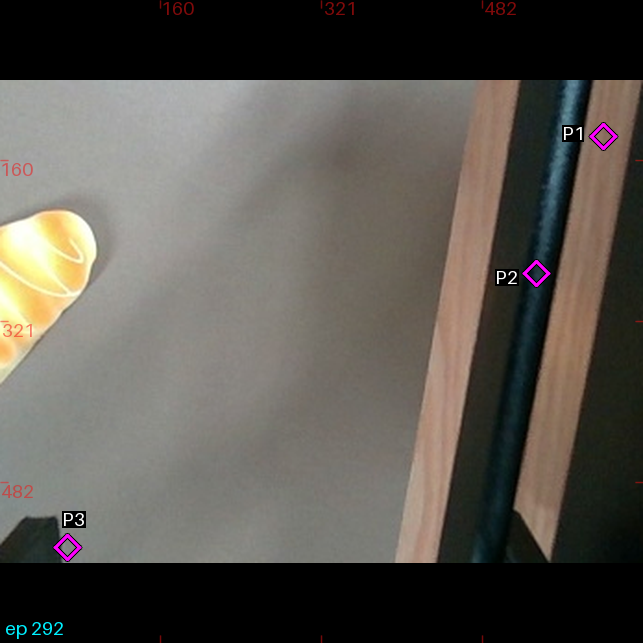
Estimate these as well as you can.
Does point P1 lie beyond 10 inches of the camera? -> nope
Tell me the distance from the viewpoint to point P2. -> 4.5 inches
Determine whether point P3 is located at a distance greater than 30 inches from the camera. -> nope
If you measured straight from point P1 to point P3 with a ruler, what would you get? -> 13.5 inches
